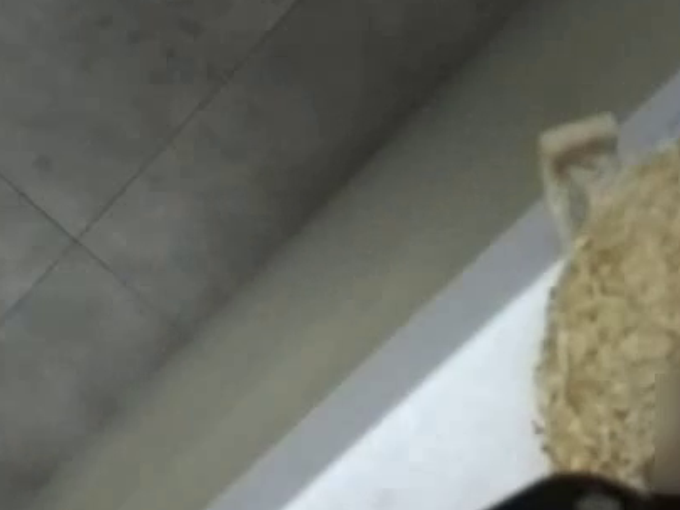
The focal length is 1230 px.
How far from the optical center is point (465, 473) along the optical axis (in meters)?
0.19

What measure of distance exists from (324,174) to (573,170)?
3.234 feet

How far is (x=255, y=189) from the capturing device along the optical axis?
1.17 m

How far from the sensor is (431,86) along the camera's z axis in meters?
1.09

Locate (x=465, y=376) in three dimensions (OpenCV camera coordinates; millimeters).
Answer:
(19, 18, 181)

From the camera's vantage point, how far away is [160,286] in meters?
1.23

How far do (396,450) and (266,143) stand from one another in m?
0.97

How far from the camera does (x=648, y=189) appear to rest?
0.508ft

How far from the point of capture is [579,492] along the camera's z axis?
4.64 inches

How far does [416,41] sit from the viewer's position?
1.08 m

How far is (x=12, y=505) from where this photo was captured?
137.2cm

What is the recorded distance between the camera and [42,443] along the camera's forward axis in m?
1.33

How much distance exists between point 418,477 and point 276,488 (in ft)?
0.09

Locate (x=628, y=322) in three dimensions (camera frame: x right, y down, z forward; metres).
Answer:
(0.037, 0.009, 0.155)

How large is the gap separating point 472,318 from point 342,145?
0.95 meters

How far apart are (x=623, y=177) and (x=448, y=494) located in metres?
0.06

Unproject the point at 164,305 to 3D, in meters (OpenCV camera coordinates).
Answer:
(-0.165, 0.049, 1.236)
